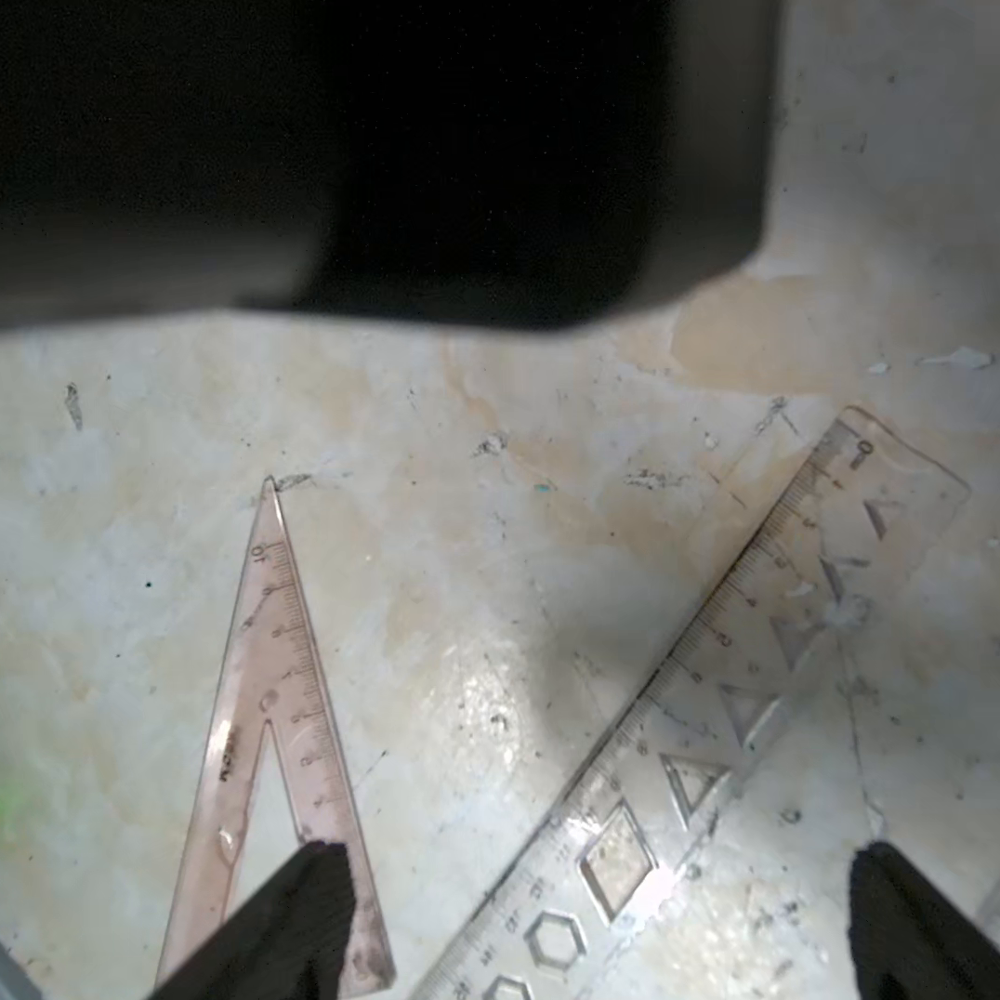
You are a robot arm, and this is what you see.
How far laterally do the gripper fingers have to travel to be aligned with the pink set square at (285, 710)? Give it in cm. 7.6 left
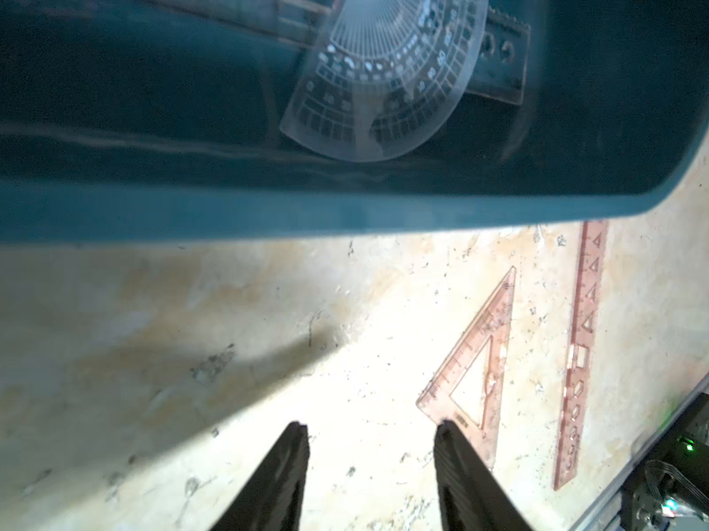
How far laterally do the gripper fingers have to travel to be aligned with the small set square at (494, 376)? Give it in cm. 6.9 right
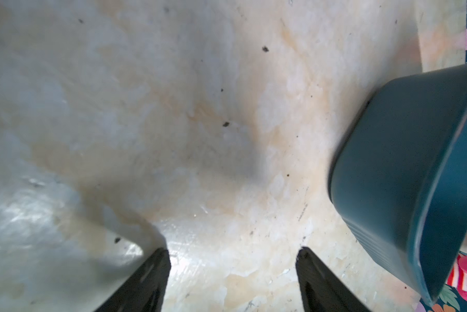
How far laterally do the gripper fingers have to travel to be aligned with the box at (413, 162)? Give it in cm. 11.6 right
